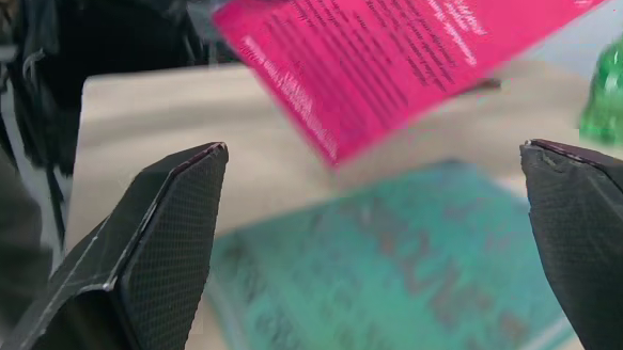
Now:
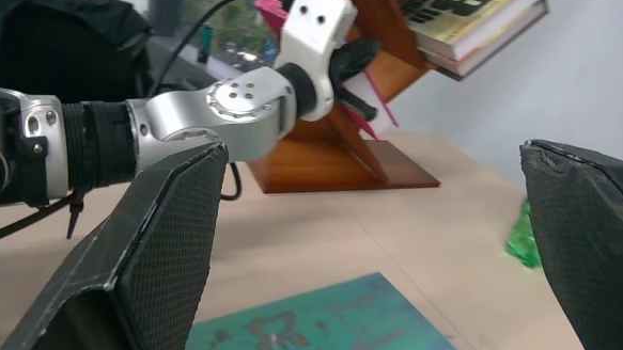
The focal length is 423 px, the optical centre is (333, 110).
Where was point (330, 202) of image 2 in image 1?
hidden
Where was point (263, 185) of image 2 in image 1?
hidden
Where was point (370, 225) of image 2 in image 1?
[439, 126]
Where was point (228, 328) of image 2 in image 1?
[325, 213]
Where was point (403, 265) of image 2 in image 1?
[479, 155]
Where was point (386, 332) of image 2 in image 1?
[475, 204]
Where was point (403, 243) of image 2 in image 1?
[475, 138]
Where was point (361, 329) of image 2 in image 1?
[450, 203]
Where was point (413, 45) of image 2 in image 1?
out of view
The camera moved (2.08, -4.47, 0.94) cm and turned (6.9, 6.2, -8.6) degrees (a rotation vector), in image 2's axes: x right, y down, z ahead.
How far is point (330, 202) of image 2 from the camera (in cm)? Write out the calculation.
Match in image 1: hidden, so can't triangulate
Depth by eye ≈ 56.5 cm
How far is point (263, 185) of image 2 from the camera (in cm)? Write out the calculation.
Match in image 1: hidden, so can't triangulate
Depth by eye ≈ 56.2 cm
